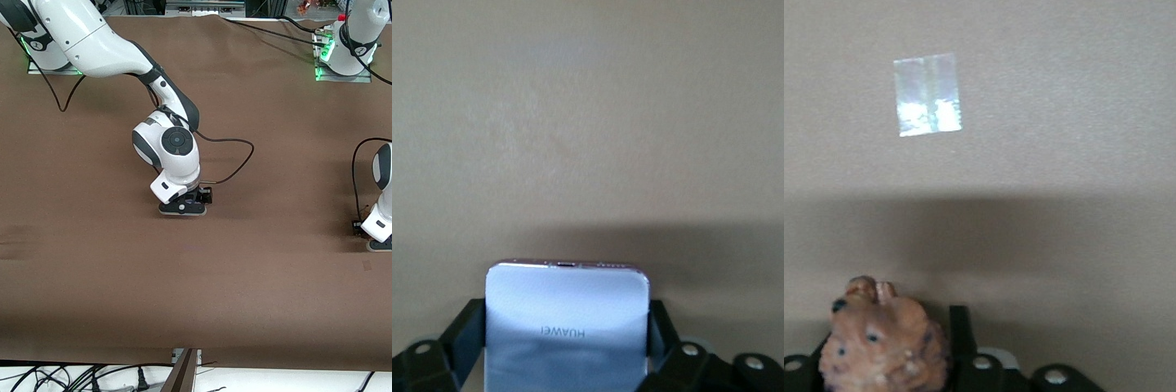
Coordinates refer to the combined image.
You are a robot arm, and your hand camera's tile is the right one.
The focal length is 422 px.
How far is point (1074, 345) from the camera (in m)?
0.157
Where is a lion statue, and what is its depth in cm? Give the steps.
Position in the image: (883, 361)
Opposite edges: (825, 343), (949, 373)
Apparent size = √((949 - 825)² + (373 - 343)²) = 128 px
Physical size ≈ 3.1 cm
Depth = focal length × physical size / apparent size = 422 × 3.1 / 128 = 10.2 cm
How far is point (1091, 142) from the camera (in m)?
0.155
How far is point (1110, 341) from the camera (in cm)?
15.6
